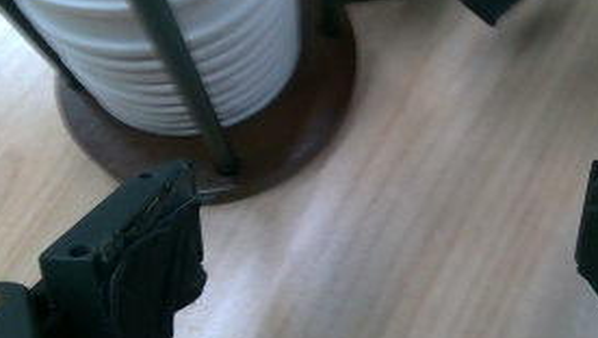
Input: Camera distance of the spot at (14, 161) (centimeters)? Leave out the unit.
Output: 17.5
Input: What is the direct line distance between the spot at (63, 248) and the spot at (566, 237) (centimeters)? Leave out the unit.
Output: 14.5
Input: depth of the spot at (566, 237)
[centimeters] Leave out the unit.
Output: 14.8
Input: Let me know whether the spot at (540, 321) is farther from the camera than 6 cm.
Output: Yes
